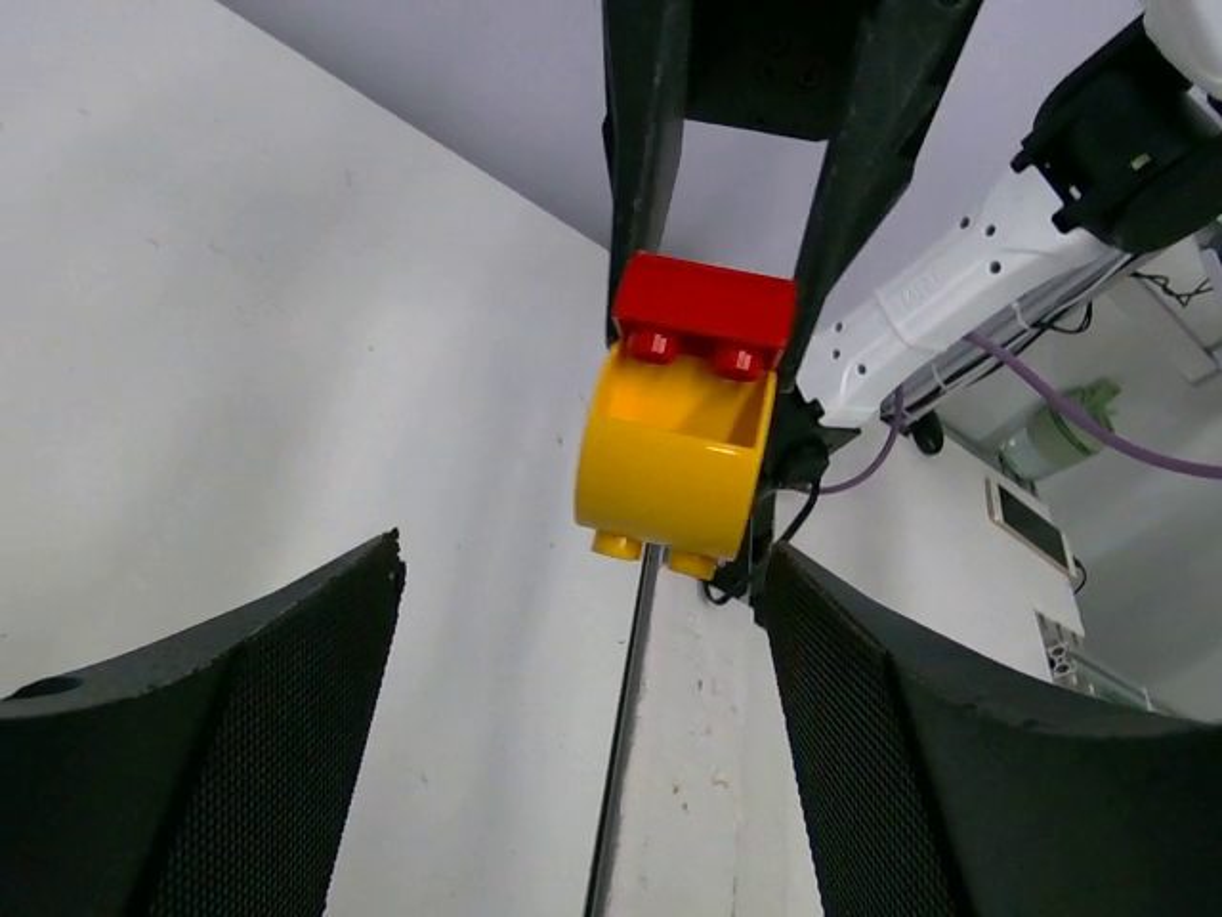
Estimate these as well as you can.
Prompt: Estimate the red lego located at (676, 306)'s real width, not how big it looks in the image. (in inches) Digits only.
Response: 0.7

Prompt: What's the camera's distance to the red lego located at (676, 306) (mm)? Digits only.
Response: 135

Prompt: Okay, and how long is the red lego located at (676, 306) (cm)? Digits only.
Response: 3.2

